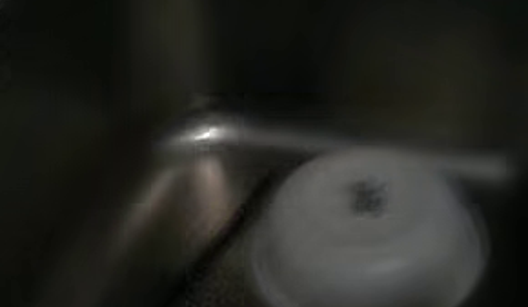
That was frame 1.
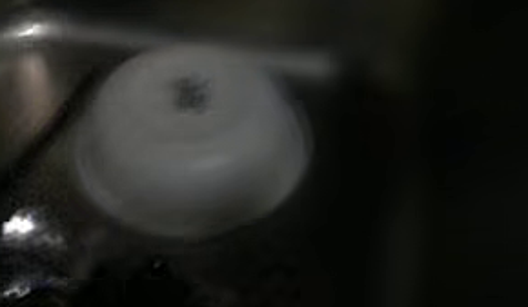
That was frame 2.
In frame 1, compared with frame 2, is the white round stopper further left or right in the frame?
right
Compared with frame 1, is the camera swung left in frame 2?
no
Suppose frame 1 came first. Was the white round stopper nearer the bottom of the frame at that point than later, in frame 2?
yes
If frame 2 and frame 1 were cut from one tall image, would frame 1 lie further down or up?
up
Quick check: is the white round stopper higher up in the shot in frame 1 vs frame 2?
no
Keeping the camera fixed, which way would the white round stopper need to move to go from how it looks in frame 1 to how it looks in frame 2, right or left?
left
